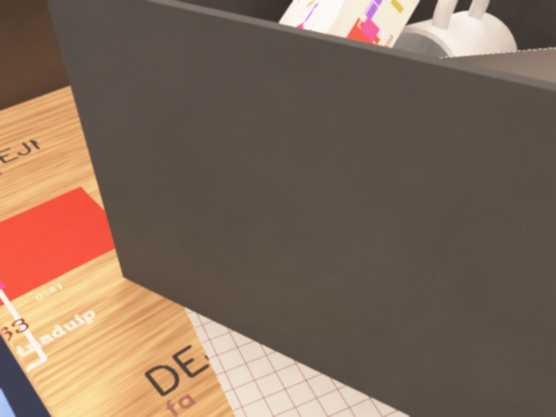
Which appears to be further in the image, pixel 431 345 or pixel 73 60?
pixel 73 60

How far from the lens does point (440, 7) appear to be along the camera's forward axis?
36.6 cm

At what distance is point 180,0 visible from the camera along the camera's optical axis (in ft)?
1.39

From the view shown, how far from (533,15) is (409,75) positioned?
264 millimetres

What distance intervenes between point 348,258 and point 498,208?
88 millimetres

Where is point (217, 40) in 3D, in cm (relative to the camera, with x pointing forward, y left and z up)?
(29.1, 2.7, 7.6)

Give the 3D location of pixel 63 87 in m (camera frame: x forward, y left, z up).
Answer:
(0.709, 0.236, 0.134)

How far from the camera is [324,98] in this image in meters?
0.28

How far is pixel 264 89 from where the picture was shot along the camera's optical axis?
29.2 centimetres

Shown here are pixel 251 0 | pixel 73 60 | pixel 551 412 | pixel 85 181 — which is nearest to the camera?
pixel 551 412

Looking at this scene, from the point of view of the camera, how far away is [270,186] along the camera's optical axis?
1.072 feet

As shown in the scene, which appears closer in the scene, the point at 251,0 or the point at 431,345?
the point at 431,345

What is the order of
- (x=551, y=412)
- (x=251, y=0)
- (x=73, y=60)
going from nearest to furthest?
(x=551, y=412) < (x=73, y=60) < (x=251, y=0)

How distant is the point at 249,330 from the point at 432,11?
28.2cm

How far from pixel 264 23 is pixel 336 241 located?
112 mm

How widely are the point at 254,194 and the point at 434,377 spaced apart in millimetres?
136

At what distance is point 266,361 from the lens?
1.336 feet

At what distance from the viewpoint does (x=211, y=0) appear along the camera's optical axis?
450 millimetres

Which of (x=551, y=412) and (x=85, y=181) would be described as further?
(x=85, y=181)

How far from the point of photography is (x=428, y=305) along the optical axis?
12.29 inches

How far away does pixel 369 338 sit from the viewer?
0.35 m

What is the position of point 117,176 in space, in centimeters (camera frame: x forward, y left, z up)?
(40.0, 10.0, 2.0)
